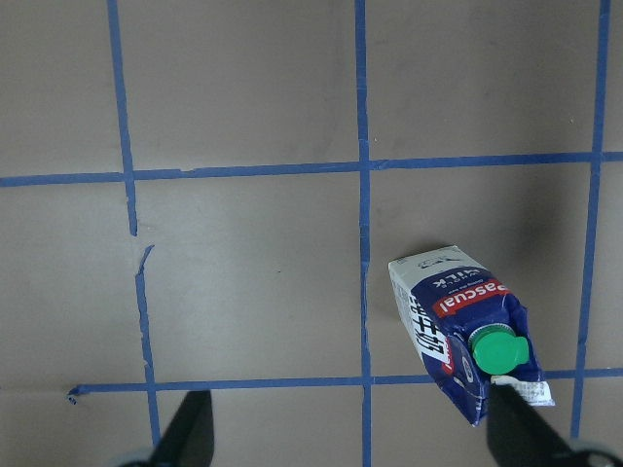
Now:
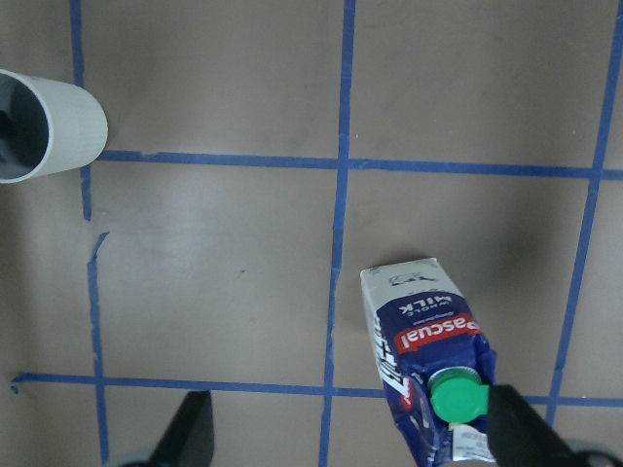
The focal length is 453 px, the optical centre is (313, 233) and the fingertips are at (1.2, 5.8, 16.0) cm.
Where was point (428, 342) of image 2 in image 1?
[465, 306]
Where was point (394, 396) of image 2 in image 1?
[436, 364]
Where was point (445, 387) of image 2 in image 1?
[484, 342]
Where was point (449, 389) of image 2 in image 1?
[488, 344]
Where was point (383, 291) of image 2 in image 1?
[413, 274]
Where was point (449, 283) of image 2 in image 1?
[473, 262]
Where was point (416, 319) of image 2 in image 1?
[450, 289]
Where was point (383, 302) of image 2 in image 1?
[415, 281]
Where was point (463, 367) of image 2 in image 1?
[499, 323]
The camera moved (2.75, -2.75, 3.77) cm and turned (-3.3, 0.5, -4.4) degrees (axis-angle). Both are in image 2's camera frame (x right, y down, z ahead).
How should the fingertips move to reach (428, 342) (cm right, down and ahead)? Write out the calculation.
Match in image 1: (465, 306)
Lens distortion: small
With the camera's turn undone = (465, 306) rotated by (3.3, -0.5, 4.4) degrees = (454, 290)
Parallax in y = 290 - 342 = -52 px
Pixels from centre = 290 - 233 = 57 px
Depth = (focal length * move down - pixels from centre * move ahead) / parallax = (453 * (-2.75) - 57 * 3.77) / (-52) = (-1245.75 - 214.89) / (-52) = -1460.64 / (-52) = 28.1 cm
Right of the camera = (x - centre x) * depth / focal length = (428 - 313) * 28.1 / 453 = 7.1 cm
Down from the camera = (y - centre y) * depth / focal length = (342 - 233) * 28.1 / 453 = 6.8 cm
From the fingertips = (right, down, depth) - fingertips = (7.1, 6.8, 28.1) - (1.2, 5.8, 16.0) = (5.9, 1.0, 12.1) cm
If I closed now, would that point be between the fingertips? no
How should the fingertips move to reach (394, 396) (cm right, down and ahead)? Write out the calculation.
Match in image 1: (436, 364)
Lens distortion: small
With the camera's turn undone = (436, 364) rotated by (3.3, -0.5, 4.4) degrees = (421, 345)
Parallax in y = 345 - 396 = -51 px
Pixels from centre = 345 - 233 = 112 px
Depth = (focal length * move down - pixels from centre * move ahead) / parallax = (453 * (-2.75) - 112 * 3.77) / (-51) = (-1245.75 - 422.24) / (-51) = -1667.99 / (-51) = 32.7 cm
Right of the camera = (x - centre x) * depth / focal length = (394 - 313) * 32.7 / 453 = 5.8 cm
Down from the camera = (y - centre y) * depth / focal length = (396 - 233) * 32.7 / 453 = 11.8 cm
From the fingertips = (right, down, depth) - fingertips = (5.8, 11.8, 32.7) - (1.2, 5.8, 16.0) = (4.6, 6.0, 16.7) cm
If I closed now, would that point be between the fingertips? no
